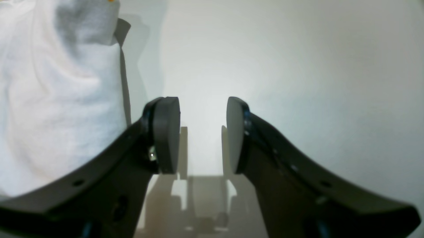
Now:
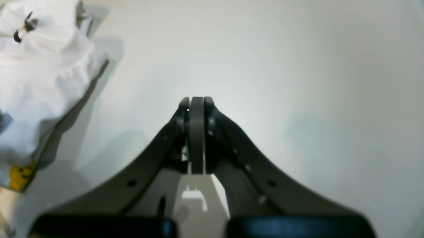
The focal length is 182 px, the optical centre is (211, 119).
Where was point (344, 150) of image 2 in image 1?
[344, 105]
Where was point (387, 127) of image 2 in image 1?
[395, 69]
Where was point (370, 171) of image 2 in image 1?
[377, 125]
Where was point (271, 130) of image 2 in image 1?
[253, 94]
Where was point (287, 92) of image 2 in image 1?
[267, 45]
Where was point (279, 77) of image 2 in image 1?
[256, 29]
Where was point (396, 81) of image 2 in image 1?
[403, 10]
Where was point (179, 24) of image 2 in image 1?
out of view
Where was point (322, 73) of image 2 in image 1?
[309, 15]
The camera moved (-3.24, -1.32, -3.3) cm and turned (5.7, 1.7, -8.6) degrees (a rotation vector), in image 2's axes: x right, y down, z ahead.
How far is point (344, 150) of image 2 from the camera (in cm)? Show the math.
In image 1: (344, 105)
Lens distortion: small
With the camera's turn undone = (344, 105) rotated by (-5.7, -1.7, 8.6) degrees = (335, 142)
Disparity in x = 335 − 344 = -9 px, too small to triangulate
Depth by eye ≈ 19.8 cm
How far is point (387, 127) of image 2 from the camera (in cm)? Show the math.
In image 1: (395, 69)
Lens distortion: small
With the camera's turn undone = (395, 69) rotated by (-5.7, -1.7, 8.6) degrees = (386, 115)
Disparity in y = 115 − 127 = -12 px
Pixels from centre = 115 − 119 = -4 px
Depth = (focal length × move down − pixels from centre × move ahead) ÷ disparity = (182 × (-1.32) − (-4) × (-3.3)) ÷ (-12) = (-240.24 − 13.2) ÷ (-12) = -253.44 ÷ (-12) = 21.1 cm
